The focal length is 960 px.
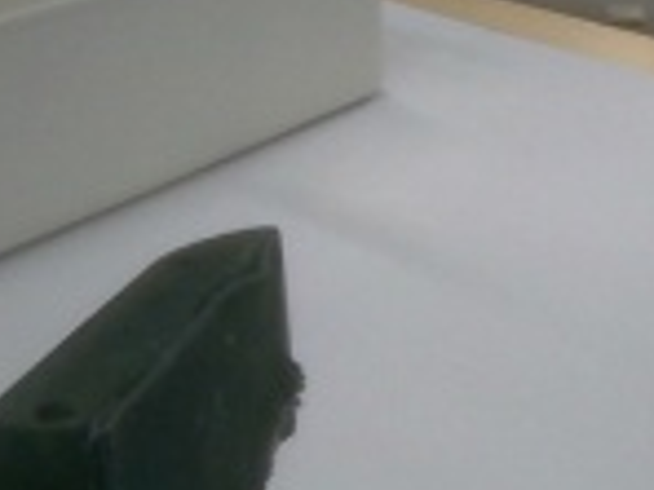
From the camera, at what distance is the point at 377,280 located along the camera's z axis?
0.38m

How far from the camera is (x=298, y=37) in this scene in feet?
1.53

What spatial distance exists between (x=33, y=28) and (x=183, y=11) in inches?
2.39

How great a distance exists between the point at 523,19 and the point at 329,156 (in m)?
0.27

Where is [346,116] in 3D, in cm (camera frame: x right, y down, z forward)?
(1.2, -6.6, 50.5)

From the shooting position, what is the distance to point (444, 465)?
0.963 feet

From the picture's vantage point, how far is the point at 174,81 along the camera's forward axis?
434mm

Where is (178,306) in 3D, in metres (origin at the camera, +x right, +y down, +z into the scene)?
(-0.011, 0.005, 0.084)

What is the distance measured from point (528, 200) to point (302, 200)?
0.10 metres

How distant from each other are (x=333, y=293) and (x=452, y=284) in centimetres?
4.5

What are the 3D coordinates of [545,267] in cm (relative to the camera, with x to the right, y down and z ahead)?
(8.6, 0.9, 37.2)

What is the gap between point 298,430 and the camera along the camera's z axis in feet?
1.04

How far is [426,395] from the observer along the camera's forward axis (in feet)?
1.05

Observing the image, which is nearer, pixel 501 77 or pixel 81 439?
pixel 81 439

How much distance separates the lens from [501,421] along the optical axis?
1.000ft

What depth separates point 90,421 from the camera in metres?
0.07

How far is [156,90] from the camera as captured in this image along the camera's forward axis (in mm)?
431

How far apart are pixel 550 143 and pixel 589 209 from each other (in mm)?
65

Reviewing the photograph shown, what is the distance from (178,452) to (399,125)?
42.1 cm

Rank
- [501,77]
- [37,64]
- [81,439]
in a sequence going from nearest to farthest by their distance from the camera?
[81,439] → [37,64] → [501,77]

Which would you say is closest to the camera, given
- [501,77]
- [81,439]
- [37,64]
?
[81,439]
